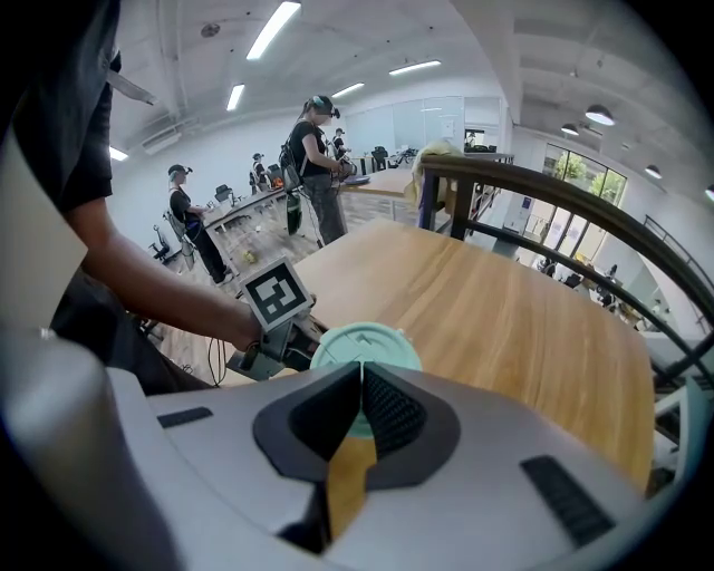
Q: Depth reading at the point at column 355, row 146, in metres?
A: About 4.52 meters.
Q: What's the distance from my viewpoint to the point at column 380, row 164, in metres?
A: About 3.87 meters.
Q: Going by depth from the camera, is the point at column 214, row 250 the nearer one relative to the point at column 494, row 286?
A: No
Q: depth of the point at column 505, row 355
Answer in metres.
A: About 0.25 meters.
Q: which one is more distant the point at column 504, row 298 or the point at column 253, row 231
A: Probably the point at column 253, row 231.
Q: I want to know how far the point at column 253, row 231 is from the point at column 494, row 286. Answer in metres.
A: Straight line: 4.03 meters.
